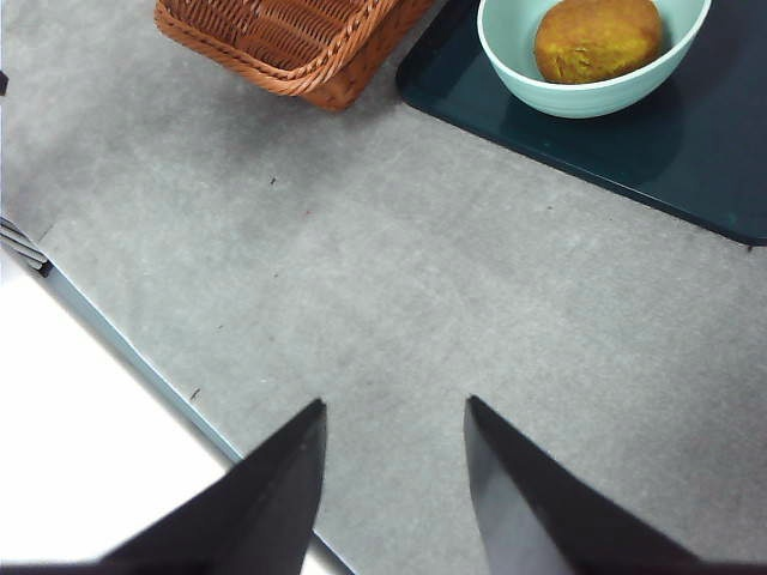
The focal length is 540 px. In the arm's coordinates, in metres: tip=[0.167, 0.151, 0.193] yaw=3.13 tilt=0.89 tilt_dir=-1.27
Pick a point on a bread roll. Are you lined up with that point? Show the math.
Bread roll: at (598, 40)
Going straight down, the gripper lands at: (514, 491)
Error right in the picture ≈ 0.075 m
Error up in the picture ≈ 0.228 m
Picture right, in the arm's axes = (cos(yaw), sin(yaw)) = (cos(3.13), sin(3.13)) = (-1.000, 0.012)
Picture up, in the arm's axes = (-sin(yaw), cos(yaw)) = (-0.012, -1.000)
Move = error right × picture right + error up × picture up = 0.075 × (-1.000, 0.012) + 0.228 × (-0.012, -1.000) = (-0.078, -0.227) m
Target = tip + move = (0.167, 0.151) + (-0.078, -0.227) = (0.089, -0.076) m
Distance to move = √((-0.078)² + (-0.227)²) = 0.240 m
Lined up (within 0.02 m)? 0.240 ≥ 0.02, so no
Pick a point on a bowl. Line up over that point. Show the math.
Bowl: at (563, 97)
Going straight down, the gripper lands at: (514, 491)
Error right in the picture ≈ 0.053 m
Error up in the picture ≈ 0.194 m
Picture right, in the arm's axes = (cos(yaw), sin(yaw)) = (cos(3.13), sin(3.13)) = (-1.000, 0.012)
Picture up, in the arm's axes = (-sin(yaw), cos(yaw)) = (-0.012, -1.000)
Move = error right × picture right + error up × picture up = 0.053 × (-1.000, 0.012) + 0.194 × (-0.012, -1.000) = (-0.055, -0.193) m
Target = tip + move = (0.167, 0.151) + (-0.055, -0.193) = (0.112, -0.042) m
Distance to move = √((-0.055)² + (-0.193)²) = 0.201 m
Lined up before moving (within 0.02 m)? 0.201 ≥ 0.02, so no
